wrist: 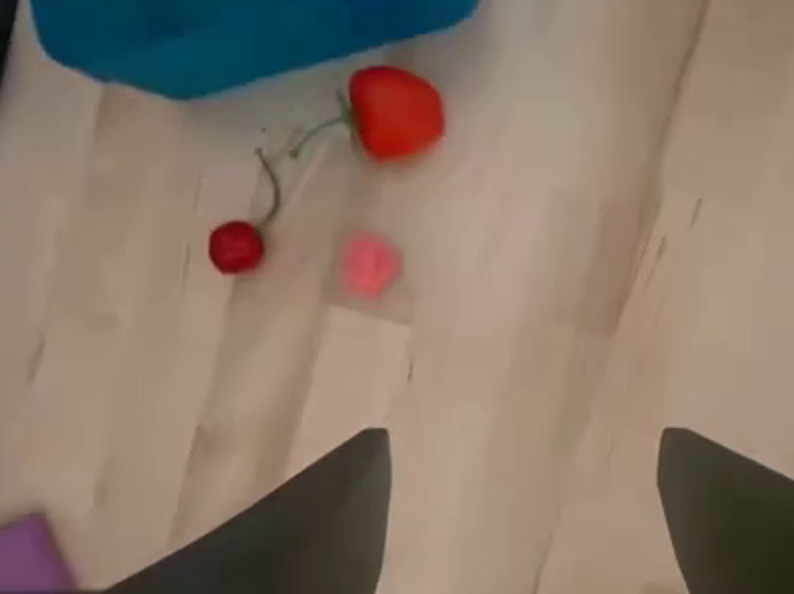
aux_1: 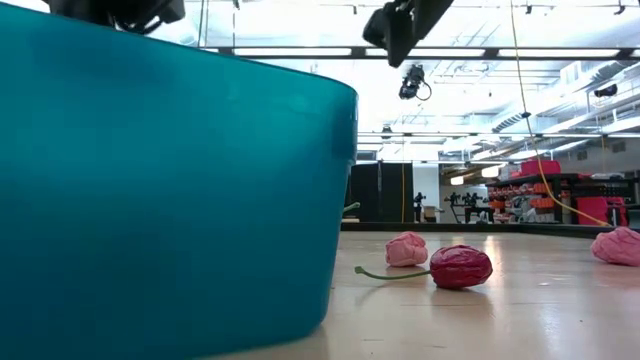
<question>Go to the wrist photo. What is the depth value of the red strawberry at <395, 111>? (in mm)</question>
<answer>279</answer>
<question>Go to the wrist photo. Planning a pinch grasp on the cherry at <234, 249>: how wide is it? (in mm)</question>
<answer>26</answer>
